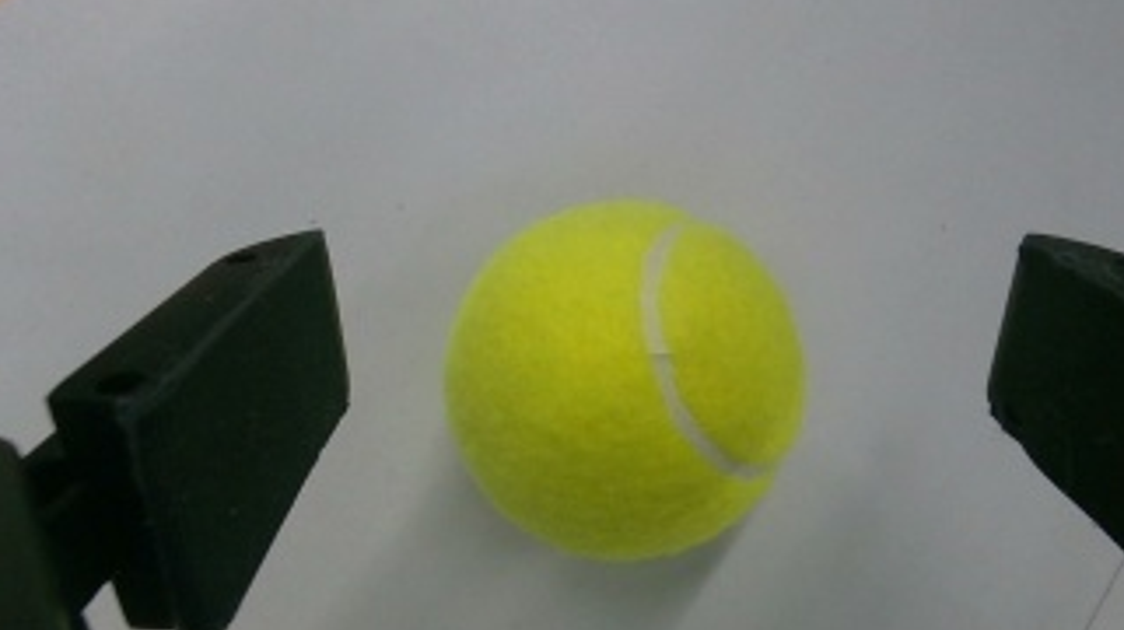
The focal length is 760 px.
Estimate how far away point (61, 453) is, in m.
0.065
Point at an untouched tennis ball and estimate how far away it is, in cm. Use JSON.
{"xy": [628, 379], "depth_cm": 11.2}
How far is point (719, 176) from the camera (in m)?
0.200
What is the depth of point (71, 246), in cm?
17.1
